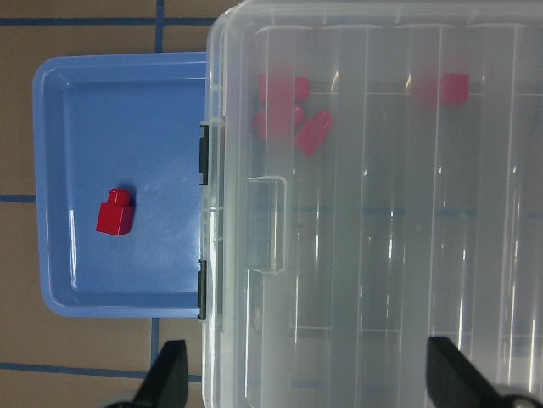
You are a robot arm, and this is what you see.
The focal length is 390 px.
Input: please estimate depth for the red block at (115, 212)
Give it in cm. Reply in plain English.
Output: It's about 49 cm away.
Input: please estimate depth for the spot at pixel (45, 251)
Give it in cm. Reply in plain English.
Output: It's about 50 cm away.
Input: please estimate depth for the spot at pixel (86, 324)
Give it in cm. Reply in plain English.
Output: It's about 53 cm away.
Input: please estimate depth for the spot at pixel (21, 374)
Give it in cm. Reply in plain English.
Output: It's about 54 cm away.
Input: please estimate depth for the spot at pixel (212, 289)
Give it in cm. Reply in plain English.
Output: It's about 30 cm away.
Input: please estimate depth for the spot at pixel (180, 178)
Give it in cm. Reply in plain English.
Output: It's about 51 cm away.
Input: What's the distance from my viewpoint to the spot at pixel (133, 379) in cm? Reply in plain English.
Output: Approximately 54 cm.
